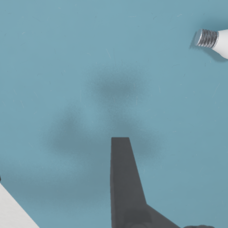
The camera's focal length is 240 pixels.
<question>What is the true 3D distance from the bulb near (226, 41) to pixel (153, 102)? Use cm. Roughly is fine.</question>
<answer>Straight line: 12 centimetres.</answer>
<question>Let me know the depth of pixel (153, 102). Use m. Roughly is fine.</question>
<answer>Its depth is about 0.33 metres.</answer>
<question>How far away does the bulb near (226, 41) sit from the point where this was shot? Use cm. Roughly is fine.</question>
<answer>Looks like 24 centimetres.</answer>
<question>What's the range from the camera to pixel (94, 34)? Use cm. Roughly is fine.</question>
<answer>It's roughly 27 centimetres from the lens.</answer>
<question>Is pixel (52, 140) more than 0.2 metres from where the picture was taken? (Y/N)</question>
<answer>Y</answer>
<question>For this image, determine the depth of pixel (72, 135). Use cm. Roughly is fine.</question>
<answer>40 centimetres, roughly.</answer>
